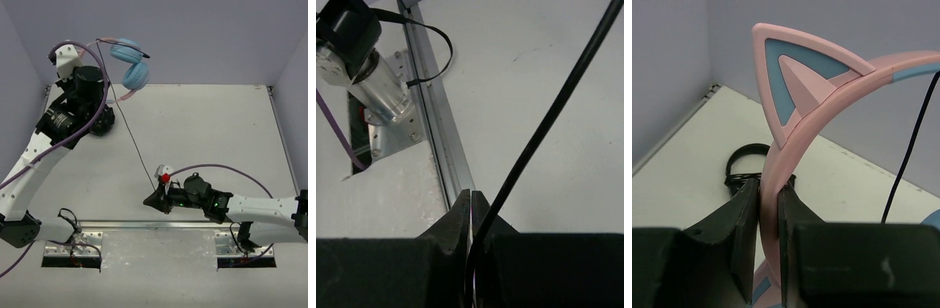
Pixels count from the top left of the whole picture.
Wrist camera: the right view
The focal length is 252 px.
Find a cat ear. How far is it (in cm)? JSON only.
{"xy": [795, 70], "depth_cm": 10.3}
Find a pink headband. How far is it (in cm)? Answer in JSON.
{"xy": [840, 86], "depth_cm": 10.5}
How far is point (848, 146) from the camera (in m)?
0.719
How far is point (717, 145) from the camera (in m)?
0.659
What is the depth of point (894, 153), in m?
0.660
